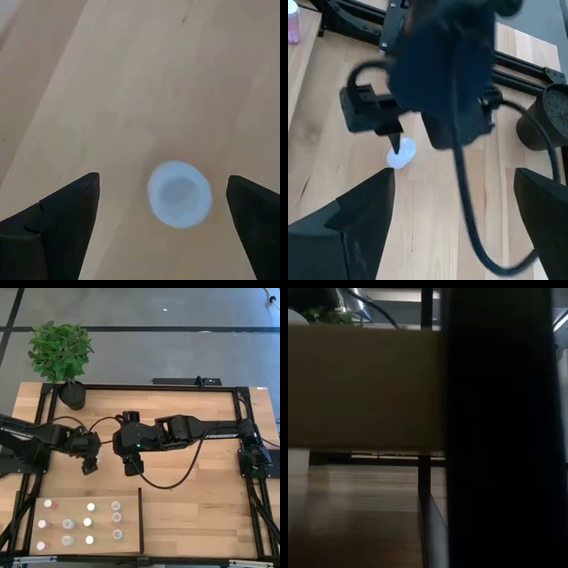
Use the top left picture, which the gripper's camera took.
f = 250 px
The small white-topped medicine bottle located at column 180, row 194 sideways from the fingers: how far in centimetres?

1.7 cm right, approximately.

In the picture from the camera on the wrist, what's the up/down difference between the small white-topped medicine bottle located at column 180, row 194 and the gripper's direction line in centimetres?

Looks like 4.2 cm down.

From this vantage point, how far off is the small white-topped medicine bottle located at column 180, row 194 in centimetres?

It's about 18.1 cm away.

